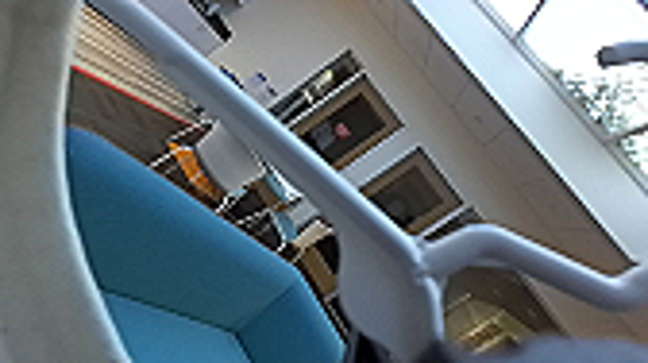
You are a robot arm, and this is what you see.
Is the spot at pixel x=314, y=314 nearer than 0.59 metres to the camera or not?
No.
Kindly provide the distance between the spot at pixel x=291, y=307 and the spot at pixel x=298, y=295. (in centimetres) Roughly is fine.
About 6 centimetres.
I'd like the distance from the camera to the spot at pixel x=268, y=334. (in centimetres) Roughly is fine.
About 140 centimetres.
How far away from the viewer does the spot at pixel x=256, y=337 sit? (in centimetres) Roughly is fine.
About 141 centimetres.
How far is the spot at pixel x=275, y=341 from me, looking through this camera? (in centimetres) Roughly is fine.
About 139 centimetres.
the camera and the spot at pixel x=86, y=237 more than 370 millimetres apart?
Yes.
